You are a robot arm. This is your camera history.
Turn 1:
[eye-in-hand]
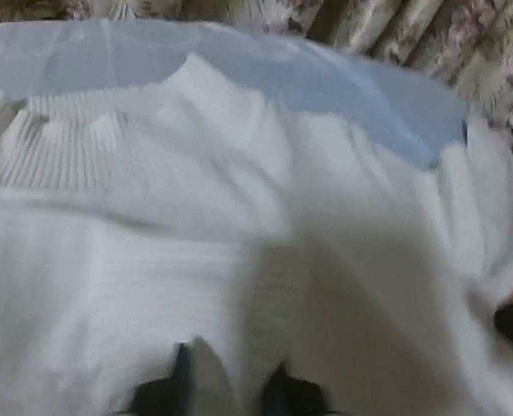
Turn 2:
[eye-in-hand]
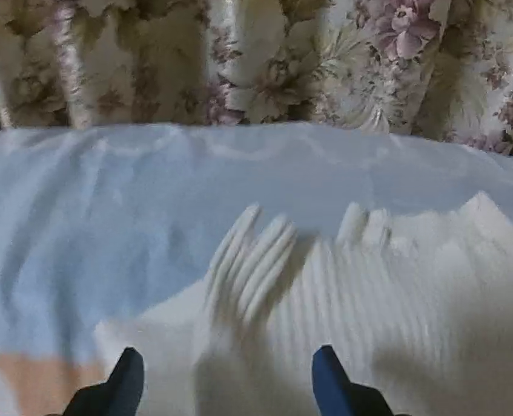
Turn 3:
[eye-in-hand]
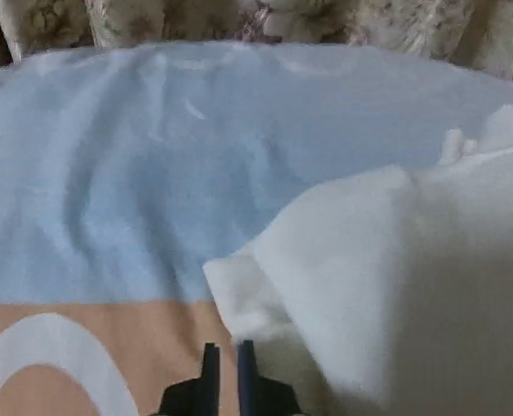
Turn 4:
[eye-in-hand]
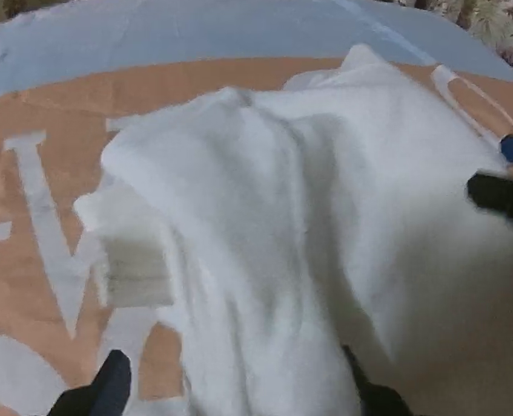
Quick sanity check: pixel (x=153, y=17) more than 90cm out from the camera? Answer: no
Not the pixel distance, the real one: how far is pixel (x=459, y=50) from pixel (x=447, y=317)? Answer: The direct distance between pixel (x=459, y=50) and pixel (x=447, y=317) works out to 48.7cm.
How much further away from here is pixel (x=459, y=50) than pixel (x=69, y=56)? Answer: Relative to the camera, pixel (x=459, y=50) is deeper than pixel (x=69, y=56) by 14.1cm.
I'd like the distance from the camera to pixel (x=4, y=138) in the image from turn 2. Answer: Pixel (x=4, y=138) in the image from turn 2 has a depth from the camera of 31.2cm.
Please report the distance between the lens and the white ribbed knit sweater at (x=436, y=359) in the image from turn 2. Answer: The estimated depth of the white ribbed knit sweater at (x=436, y=359) in the image from turn 2 from the camera is 17.9cm.
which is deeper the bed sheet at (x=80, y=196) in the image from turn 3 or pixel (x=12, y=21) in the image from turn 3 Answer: When the bed sheet at (x=80, y=196) in the image from turn 3 and pixel (x=12, y=21) in the image from turn 3 are compared by camera distance, the farther is pixel (x=12, y=21) in the image from turn 3.
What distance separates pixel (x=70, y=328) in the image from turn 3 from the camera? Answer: Pixel (x=70, y=328) in the image from turn 3 lies at roughly 15.4cm from the camera.
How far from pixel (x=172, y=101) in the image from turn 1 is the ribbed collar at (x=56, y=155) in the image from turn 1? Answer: A string stretched from the ribbed collar at (x=56, y=155) in the image from turn 1 to pixel (x=172, y=101) in the image from turn 1 would measure 8.5cm.
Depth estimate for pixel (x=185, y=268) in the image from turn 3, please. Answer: The camera is separated from pixel (x=185, y=268) in the image from turn 3 by 17.9cm.
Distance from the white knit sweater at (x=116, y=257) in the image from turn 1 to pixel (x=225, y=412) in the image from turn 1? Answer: The Euclidean distance from pixel (x=225, y=412) in the image from turn 1 to the white knit sweater at (x=116, y=257) in the image from turn 1 measures 7.6cm.
